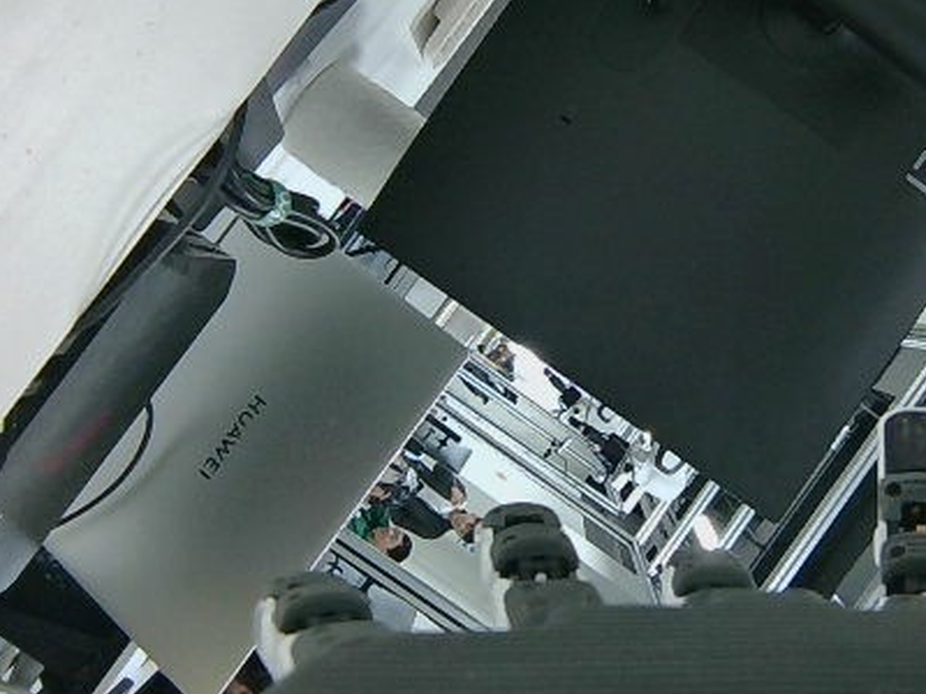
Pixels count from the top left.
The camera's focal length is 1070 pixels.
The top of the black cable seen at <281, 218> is 1.8 cm above the tabletop.
